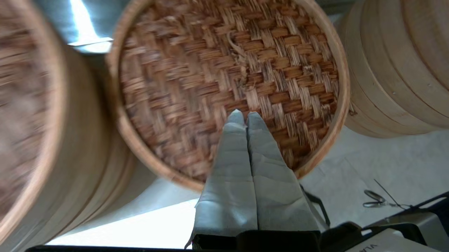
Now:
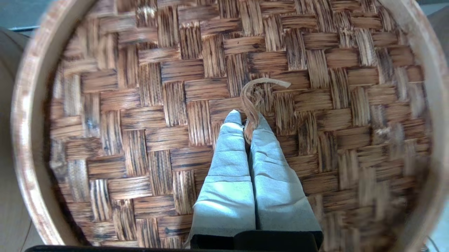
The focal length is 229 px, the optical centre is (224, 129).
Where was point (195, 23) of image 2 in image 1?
[197, 23]
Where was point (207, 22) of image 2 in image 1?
[203, 21]
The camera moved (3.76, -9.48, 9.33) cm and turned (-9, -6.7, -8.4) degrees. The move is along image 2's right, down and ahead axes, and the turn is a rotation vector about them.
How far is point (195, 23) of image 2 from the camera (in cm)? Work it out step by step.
Same point in image 1: (197, 23)
Lens distortion: small
With the camera's turn undone = (197, 23) rotated by (9, 6.7, 8.4) degrees = (243, -25)
Shift in x = 243 - 195 = 48 px
Pixels from centre = 243 - 224 = 19 px
Depth = (focal length · move right - pixels from centre · move ahead) / shift = (229 · 3.76 - 19 · 9.33) / 48 = (861.04 - 177.27) / 48 = 683.77 / 48 = 14.2 cm
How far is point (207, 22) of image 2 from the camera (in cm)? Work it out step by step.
Same point in image 1: (203, 21)
Lens distortion: small
With the camera's turn undone = (203, 21) rotated by (9, 6.7, 8.4) degrees = (249, -27)
Shift in y = -27 - 22 = -49 px
Pixels from centre = -27 - 129 = -156 px
Depth = (focal length · move down - pixels from centre · move ahead) / shift = (229 · (-9.48) - (-156) · 9.33) / (-49) = (-2170.92 - (-1455.48)) / (-49) = -715.44 / (-49) = 14.6 cm
